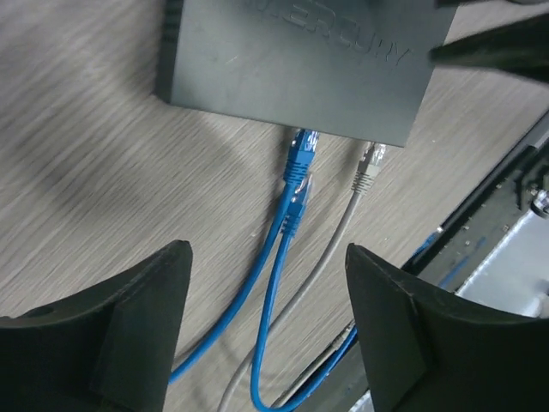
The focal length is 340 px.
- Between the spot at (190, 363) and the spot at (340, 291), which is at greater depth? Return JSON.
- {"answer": "spot at (340, 291)"}
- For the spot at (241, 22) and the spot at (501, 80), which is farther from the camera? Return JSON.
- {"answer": "spot at (501, 80)"}
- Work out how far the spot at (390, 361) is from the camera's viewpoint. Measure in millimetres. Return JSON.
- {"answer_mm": 93}
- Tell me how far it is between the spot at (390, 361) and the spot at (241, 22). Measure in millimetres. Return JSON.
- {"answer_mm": 134}
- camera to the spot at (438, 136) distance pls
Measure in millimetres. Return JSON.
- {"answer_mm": 285}
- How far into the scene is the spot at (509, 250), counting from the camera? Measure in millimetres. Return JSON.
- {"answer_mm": 492}
